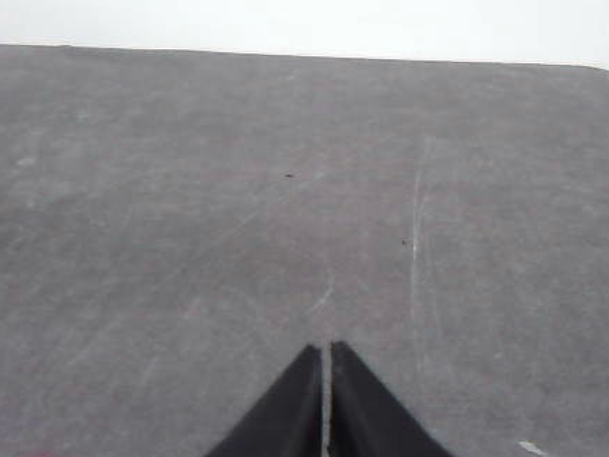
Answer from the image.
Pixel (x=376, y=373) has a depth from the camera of 29.4cm.
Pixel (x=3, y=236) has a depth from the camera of 37.6cm.
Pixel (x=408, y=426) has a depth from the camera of 9.1cm.
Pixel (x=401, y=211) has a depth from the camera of 42.2cm.
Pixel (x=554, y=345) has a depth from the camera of 31.6cm.
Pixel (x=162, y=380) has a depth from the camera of 28.6cm.
